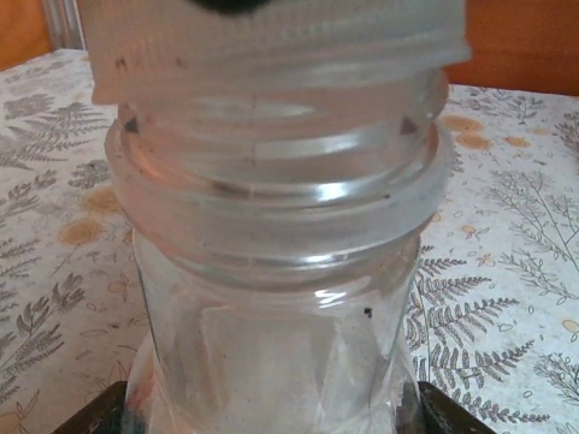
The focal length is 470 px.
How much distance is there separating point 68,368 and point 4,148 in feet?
0.903

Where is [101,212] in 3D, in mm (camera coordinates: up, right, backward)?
(3, -128, -314)

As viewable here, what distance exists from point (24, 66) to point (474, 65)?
22.44 inches

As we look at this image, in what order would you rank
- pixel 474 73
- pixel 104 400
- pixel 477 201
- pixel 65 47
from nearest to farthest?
pixel 104 400, pixel 477 201, pixel 474 73, pixel 65 47

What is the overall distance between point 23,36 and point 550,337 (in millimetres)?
747

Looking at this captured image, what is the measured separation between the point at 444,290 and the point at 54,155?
1.057ft

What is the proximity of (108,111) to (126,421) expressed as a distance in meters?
0.443

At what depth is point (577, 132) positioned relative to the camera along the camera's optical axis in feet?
1.467

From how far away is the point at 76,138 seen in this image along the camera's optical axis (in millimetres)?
414

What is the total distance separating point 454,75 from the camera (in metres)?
0.599

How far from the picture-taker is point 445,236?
0.302 metres

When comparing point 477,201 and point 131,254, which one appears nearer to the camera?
point 131,254

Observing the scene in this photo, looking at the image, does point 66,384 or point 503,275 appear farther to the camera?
point 503,275

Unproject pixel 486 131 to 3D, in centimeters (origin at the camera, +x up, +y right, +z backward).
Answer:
(7.8, 18.1, -44.6)

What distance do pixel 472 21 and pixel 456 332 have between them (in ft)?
1.493

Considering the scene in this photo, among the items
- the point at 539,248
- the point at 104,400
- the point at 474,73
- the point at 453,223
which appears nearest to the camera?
the point at 104,400

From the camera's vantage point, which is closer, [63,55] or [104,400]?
[104,400]

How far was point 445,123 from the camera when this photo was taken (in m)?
0.461

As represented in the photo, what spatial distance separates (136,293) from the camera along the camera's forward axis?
24.8 centimetres

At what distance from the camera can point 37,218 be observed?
1.005 feet

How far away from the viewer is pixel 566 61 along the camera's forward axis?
0.567 m

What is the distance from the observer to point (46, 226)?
0.298 meters

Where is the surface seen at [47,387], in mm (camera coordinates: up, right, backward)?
(-75, -106, -195)
